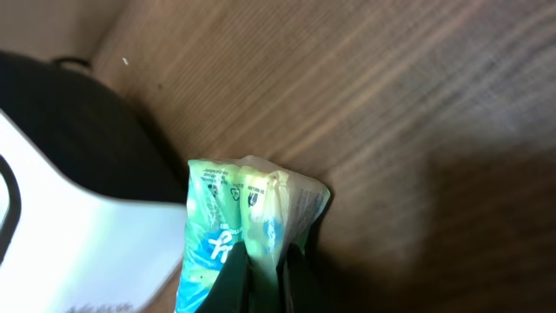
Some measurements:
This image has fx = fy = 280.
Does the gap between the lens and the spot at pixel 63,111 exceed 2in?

yes

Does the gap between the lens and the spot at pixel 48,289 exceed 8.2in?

no

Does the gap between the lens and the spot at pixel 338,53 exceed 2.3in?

yes

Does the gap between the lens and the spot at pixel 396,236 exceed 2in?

yes

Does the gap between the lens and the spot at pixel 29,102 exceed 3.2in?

yes

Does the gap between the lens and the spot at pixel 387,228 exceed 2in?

yes

